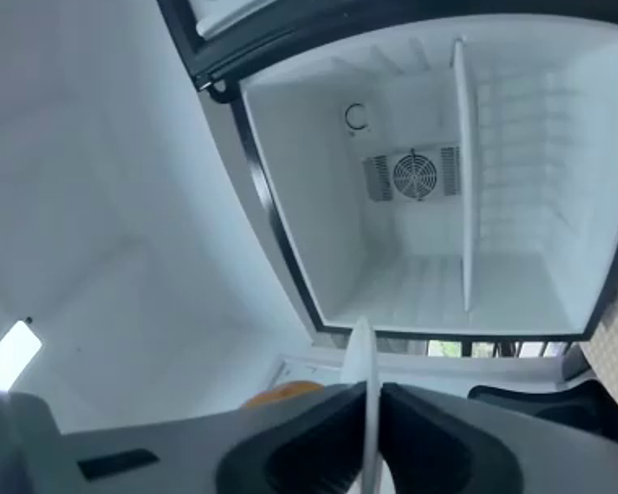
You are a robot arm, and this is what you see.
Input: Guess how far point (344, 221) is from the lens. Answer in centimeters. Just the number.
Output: 44.4
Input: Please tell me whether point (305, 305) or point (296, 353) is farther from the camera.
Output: point (296, 353)
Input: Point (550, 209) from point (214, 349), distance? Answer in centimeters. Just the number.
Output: 261.6
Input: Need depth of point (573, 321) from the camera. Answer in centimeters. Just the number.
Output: 20.2
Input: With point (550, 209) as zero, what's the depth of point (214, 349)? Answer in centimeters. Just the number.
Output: 199.9
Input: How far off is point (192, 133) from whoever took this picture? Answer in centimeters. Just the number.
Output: 137.5
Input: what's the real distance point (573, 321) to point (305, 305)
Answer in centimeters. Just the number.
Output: 41.5
